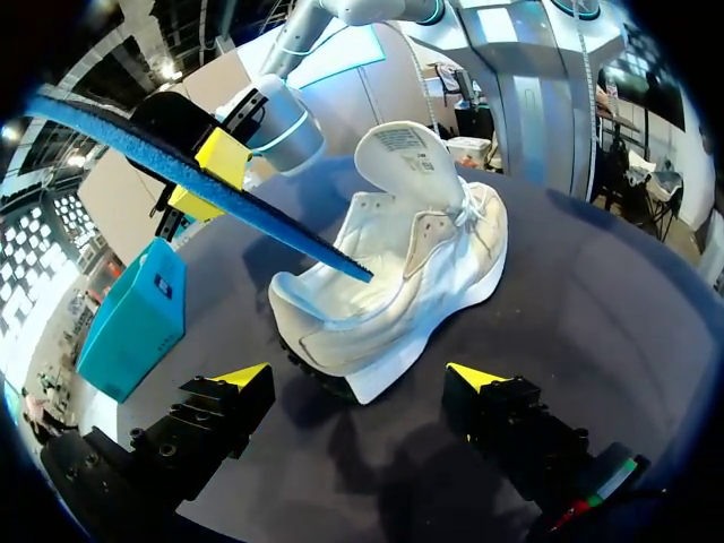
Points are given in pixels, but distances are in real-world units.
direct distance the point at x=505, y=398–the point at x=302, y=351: 4.9 in
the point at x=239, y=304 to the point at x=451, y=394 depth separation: 10.3 in
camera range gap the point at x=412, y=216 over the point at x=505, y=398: 6.1 in
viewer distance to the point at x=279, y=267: 15.3 in
